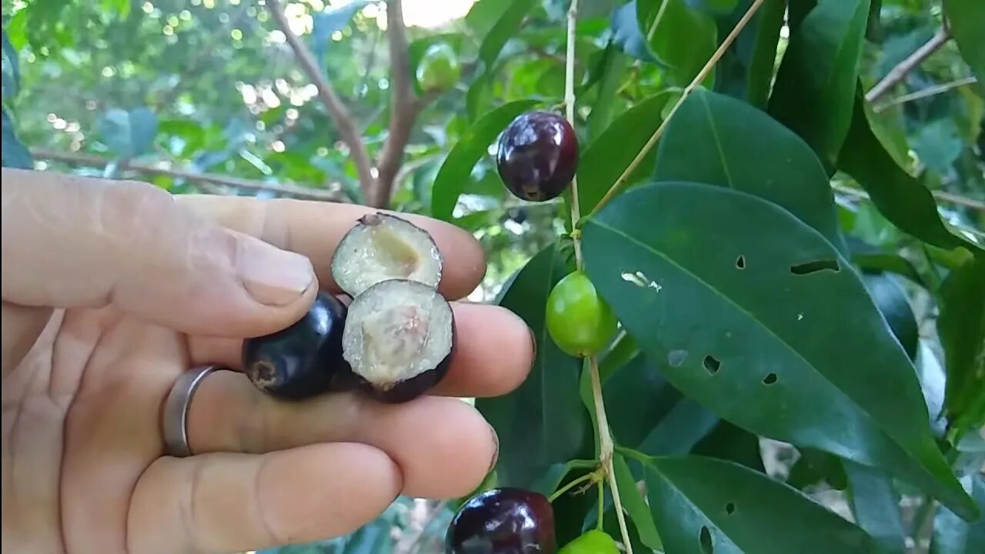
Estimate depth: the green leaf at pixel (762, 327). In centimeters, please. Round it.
26
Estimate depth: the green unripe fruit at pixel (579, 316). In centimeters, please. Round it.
26
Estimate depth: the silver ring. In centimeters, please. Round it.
30
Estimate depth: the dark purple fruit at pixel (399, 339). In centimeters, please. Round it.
27
